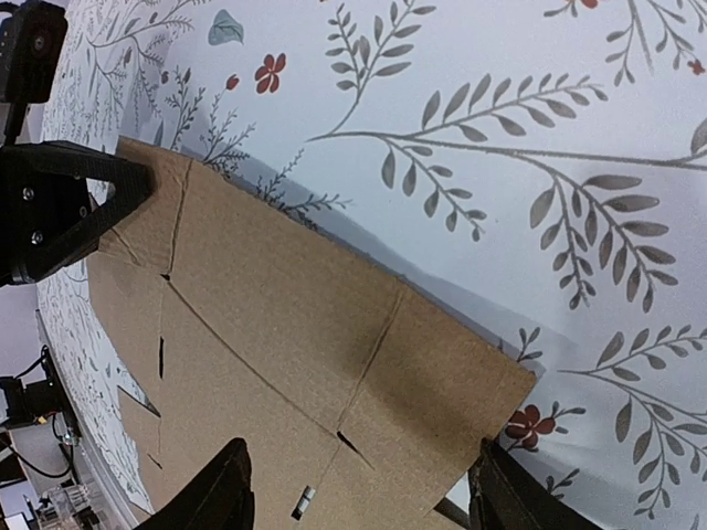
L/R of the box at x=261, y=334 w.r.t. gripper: Left.
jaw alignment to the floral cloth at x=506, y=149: Right by 35 mm / up by 77 mm.
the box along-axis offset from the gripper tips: 49 mm.
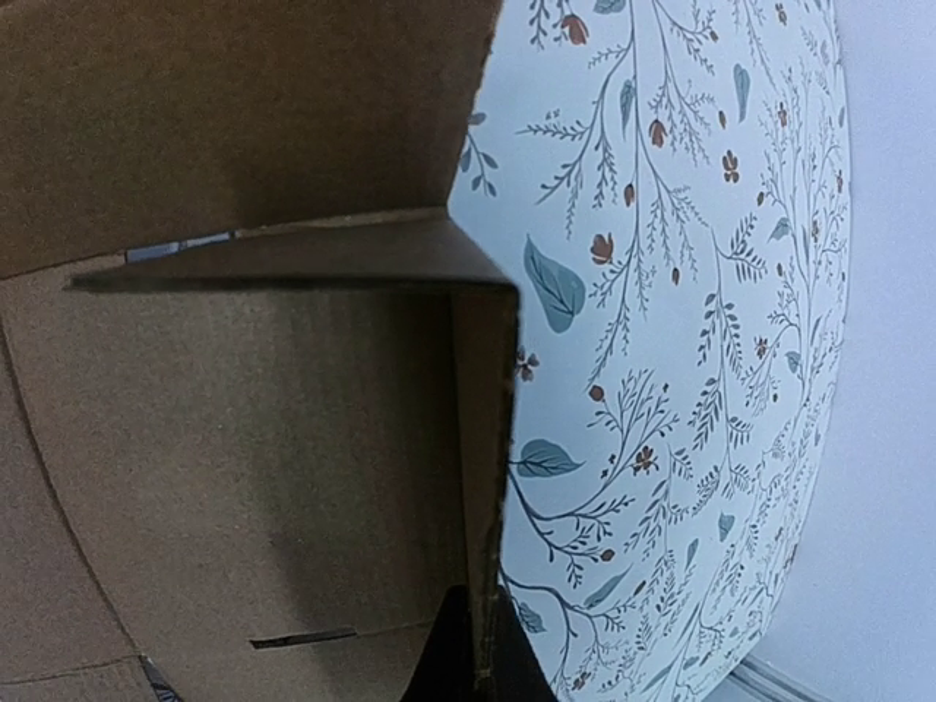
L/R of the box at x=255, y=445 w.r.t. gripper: Left.
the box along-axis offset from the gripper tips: 23 mm.
